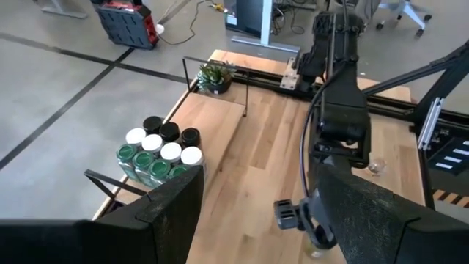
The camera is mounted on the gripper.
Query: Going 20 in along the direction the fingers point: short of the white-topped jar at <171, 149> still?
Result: No
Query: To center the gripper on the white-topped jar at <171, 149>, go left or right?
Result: The white-topped jar at <171, 149>? left.
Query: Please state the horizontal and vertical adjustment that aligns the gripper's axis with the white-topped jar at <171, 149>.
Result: Move 6.0 in left and 6.0 in down.
